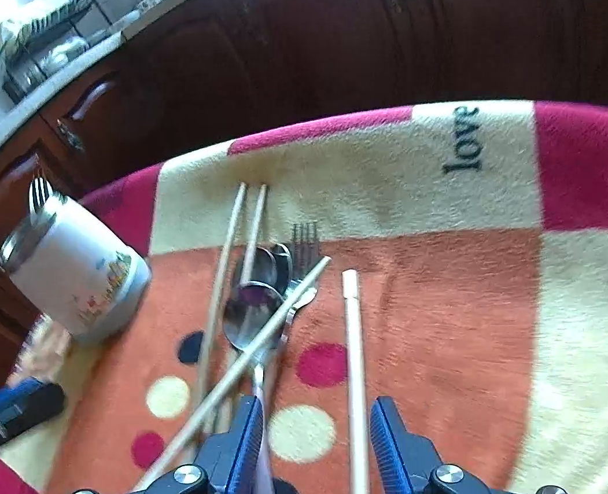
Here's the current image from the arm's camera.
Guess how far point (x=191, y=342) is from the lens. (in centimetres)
about 24.6cm
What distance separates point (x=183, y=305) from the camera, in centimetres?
about 27.8cm
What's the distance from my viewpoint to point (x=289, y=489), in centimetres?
about 14.9cm
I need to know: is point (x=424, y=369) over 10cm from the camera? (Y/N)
Y
